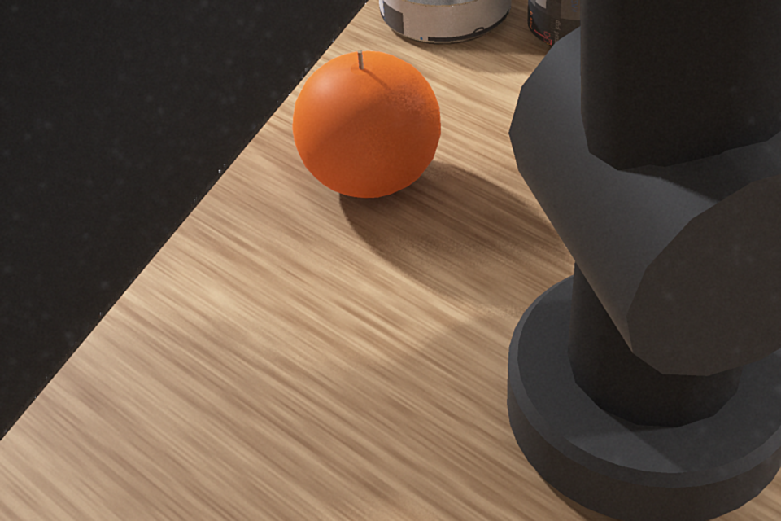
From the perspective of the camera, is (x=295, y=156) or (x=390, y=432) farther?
(x=295, y=156)

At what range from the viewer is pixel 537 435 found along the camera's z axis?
17.64 inches

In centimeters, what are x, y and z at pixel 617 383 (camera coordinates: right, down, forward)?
(8.8, 4.8, 43.1)

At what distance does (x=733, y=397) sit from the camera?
1.467 ft

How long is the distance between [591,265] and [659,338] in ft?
0.108

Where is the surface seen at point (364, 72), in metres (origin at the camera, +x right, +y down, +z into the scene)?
(-0.013, -0.094, 0.557)

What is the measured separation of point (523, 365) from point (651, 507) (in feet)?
0.252

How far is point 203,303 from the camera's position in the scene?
551 mm

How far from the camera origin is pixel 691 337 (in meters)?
0.372

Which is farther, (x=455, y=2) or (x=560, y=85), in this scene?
(x=455, y=2)

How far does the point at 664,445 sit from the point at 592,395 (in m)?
0.034

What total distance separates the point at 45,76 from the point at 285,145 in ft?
1.500

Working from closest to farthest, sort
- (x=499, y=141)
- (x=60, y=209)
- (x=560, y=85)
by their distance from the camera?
(x=60, y=209), (x=560, y=85), (x=499, y=141)

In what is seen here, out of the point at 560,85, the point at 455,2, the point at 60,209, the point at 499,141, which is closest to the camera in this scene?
the point at 60,209

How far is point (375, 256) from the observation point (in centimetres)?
56.7

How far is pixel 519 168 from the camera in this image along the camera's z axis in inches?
17.03

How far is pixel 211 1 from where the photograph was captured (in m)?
0.185

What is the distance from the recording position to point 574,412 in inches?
17.60

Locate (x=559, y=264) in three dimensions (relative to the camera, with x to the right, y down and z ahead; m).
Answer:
(0.084, 0.002, 0.555)

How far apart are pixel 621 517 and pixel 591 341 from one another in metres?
0.075

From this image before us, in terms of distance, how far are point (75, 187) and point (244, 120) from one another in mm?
34

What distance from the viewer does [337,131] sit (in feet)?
1.804

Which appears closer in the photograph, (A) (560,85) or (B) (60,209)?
(B) (60,209)
